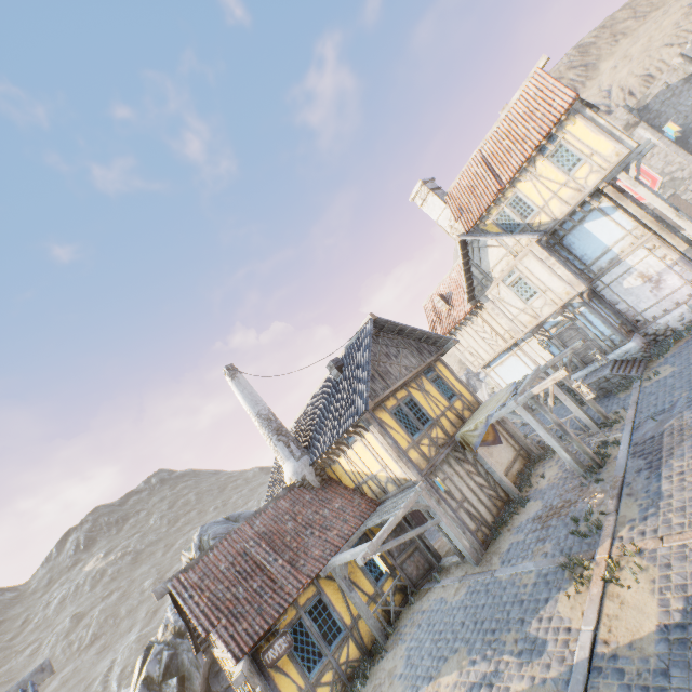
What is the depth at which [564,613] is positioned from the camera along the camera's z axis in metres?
7.00

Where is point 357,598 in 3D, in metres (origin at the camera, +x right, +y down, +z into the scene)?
(0.37, 8.28, 11.35)

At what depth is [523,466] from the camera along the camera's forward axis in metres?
14.4

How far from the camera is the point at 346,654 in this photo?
10602mm

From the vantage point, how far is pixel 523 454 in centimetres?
1488

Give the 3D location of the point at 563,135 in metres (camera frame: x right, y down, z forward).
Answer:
(9.22, -8.90, 14.65)

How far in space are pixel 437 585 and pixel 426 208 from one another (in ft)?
64.0

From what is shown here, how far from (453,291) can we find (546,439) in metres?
13.3

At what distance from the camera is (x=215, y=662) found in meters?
15.8

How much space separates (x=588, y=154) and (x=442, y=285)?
1082 centimetres

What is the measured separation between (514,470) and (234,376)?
13.1 meters

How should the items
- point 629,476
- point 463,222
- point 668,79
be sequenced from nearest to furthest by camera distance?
point 629,476, point 463,222, point 668,79

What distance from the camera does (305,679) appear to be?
9.83 m

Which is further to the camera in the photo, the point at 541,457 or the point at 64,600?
the point at 64,600

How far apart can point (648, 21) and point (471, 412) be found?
381ft

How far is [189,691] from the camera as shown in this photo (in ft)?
48.7

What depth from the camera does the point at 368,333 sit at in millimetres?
14055

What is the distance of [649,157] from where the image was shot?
3822 centimetres

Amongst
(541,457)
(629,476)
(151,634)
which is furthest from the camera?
(151,634)

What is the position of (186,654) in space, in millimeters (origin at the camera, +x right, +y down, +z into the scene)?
(-7242, 14017, 15711)

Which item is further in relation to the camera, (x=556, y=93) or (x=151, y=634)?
(x=151, y=634)

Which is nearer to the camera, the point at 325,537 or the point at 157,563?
the point at 325,537

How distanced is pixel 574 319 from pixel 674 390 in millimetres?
5692
